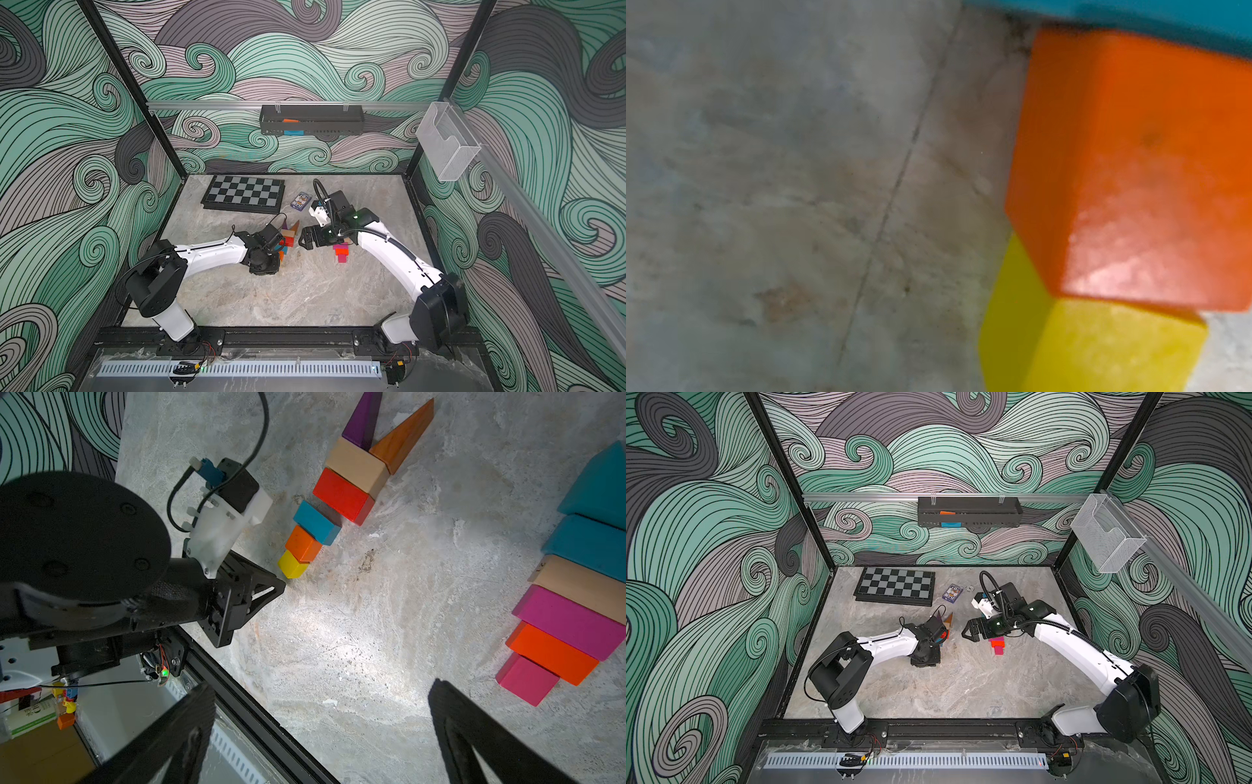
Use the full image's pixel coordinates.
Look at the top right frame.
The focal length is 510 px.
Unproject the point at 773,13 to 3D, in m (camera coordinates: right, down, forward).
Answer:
(-0.022, -0.024, 0.076)

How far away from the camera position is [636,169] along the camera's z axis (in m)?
0.082

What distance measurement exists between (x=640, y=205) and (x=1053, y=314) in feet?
0.208

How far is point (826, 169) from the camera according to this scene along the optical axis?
0.083 metres

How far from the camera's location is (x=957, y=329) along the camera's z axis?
0.094 m

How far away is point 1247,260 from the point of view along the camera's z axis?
0.060 metres

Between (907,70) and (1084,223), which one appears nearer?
(1084,223)

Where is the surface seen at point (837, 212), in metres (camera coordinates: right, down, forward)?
(-0.016, 0.003, 0.085)

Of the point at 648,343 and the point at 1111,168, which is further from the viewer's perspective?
the point at 648,343

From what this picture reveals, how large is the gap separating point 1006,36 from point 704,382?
74mm

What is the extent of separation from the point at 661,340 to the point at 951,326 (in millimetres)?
47

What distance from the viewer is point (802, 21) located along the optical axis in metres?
0.077

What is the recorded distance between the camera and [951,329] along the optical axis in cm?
9.4

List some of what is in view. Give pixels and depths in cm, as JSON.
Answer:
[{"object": "yellow cube", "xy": [1094, 375], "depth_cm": 6.7}]

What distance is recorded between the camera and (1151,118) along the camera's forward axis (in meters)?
0.054

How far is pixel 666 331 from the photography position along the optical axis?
0.090 meters

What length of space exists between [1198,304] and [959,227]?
40 millimetres

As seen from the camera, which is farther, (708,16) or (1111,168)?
(708,16)
